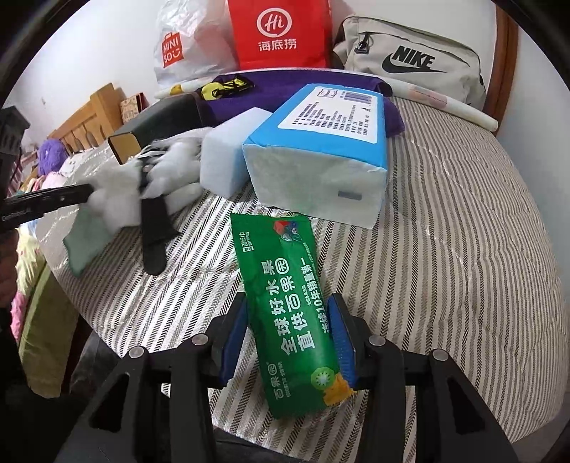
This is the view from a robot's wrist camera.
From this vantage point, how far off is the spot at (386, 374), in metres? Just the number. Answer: 0.056
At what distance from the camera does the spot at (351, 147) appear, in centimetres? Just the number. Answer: 11.2
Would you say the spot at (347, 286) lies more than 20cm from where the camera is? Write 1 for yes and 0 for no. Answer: 0
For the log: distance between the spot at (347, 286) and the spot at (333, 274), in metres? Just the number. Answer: 0.012
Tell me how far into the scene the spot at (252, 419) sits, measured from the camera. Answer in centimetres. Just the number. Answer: 8.8
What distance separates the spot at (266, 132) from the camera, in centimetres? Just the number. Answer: 12.7
